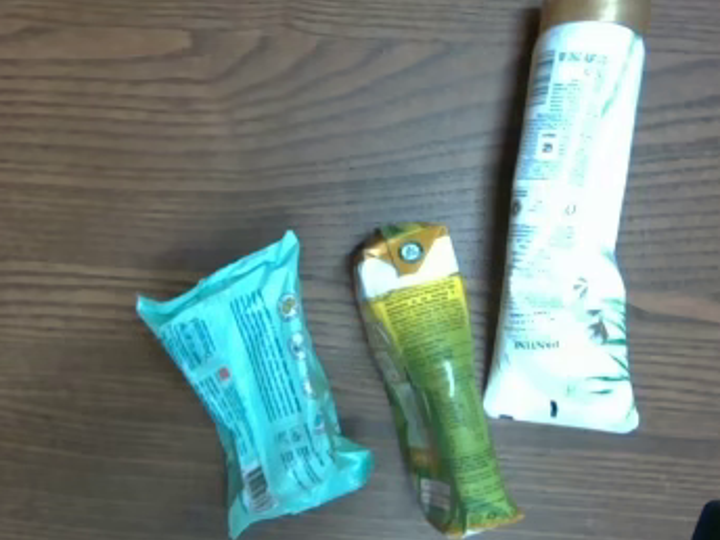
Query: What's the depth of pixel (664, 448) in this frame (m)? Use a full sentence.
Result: Pixel (664, 448) sits 0.349m from the camera.
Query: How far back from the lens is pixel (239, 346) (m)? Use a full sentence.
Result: The camera's distance to pixel (239, 346) comes out to 0.312m.
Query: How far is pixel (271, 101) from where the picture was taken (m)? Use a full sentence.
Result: Looking through the camera, pixel (271, 101) is about 0.350m away.
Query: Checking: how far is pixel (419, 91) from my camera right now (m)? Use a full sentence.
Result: Pixel (419, 91) sits 0.353m from the camera.
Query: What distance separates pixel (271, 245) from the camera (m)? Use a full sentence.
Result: Pixel (271, 245) sits 0.318m from the camera.
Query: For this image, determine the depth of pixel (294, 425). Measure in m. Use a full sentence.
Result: The picture puts pixel (294, 425) at a depth of 0.310m.
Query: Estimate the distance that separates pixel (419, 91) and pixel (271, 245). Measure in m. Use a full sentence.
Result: Pixel (419, 91) and pixel (271, 245) sit about 0.113m from each other.
